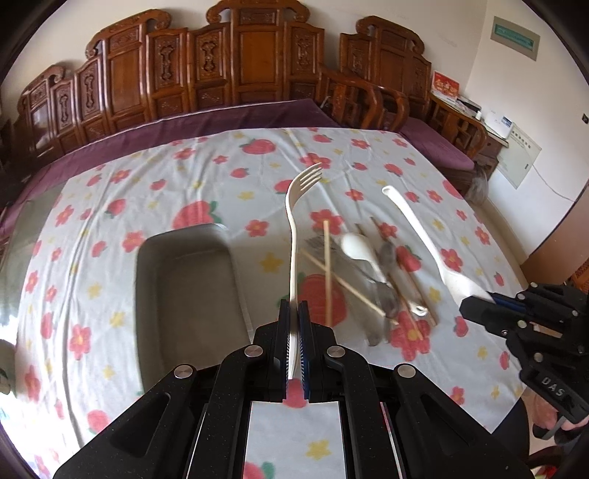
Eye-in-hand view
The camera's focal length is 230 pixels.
- spatial distance the tray at pixel [183, 279] to the spot at [117, 373]: 6.4 in.
- spatial distance the spot at [403, 193] to the counter at pixel [110, 206]: 24.3 in.
- spatial distance the spot at [429, 309] to the spot at [246, 67]: 48.3 in.
- spatial distance the spot at [281, 171] to the spot at [204, 147]: 8.5 in.
- camera range gap the counter at pixel [110, 206] over the tray at pixel [183, 279]: 2.7 in.
- distance camera to the spot at [429, 309]: 11.1 in.
